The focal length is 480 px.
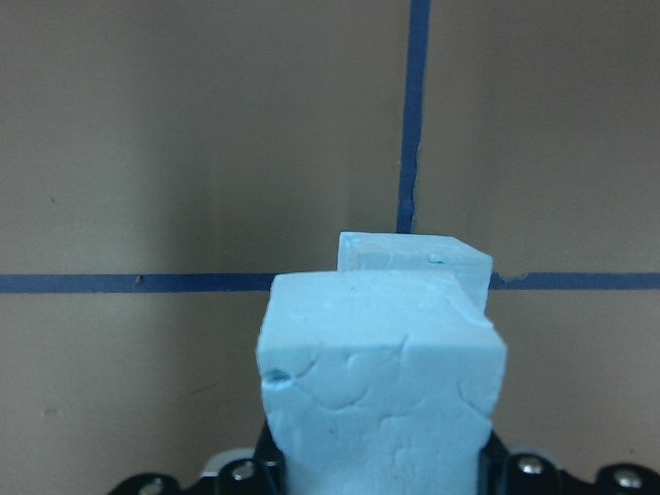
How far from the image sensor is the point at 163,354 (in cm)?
25.9

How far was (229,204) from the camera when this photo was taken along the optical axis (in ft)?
0.809

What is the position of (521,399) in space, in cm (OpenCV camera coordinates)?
(11.1, 8.8, 28.1)

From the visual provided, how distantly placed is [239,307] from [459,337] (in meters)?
0.163

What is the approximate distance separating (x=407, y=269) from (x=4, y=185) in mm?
202

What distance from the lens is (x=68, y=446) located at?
0.871 feet

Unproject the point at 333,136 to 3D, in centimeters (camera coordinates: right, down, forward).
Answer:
(0.0, -5.8, 24.4)

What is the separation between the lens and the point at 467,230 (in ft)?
0.848

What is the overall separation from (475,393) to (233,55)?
0.635 ft

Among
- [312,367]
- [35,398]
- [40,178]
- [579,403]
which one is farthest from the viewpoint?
[579,403]

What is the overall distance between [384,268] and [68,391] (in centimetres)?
18.9

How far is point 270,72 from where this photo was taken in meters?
0.236

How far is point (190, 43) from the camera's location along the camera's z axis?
0.231 metres

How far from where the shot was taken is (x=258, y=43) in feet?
0.764

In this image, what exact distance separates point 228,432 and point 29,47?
0.727ft

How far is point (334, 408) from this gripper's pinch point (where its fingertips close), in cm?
5.0

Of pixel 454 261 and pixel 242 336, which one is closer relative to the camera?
pixel 454 261

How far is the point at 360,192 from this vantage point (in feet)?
0.821

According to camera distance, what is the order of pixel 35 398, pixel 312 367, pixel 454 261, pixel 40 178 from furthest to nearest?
pixel 35 398 → pixel 40 178 → pixel 454 261 → pixel 312 367

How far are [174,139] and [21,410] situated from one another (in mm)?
171

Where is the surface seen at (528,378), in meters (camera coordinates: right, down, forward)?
(0.114, 0.075, 0.278)

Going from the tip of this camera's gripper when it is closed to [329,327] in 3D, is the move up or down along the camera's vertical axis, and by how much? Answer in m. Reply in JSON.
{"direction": "up", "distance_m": 0.038}

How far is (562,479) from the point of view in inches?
4.04

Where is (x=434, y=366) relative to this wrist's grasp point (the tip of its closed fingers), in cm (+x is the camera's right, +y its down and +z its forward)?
(1.2, -2.9, -4.6)

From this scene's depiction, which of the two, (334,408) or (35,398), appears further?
(35,398)

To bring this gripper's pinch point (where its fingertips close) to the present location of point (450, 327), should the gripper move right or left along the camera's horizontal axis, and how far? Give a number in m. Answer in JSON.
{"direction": "right", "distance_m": 0.017}
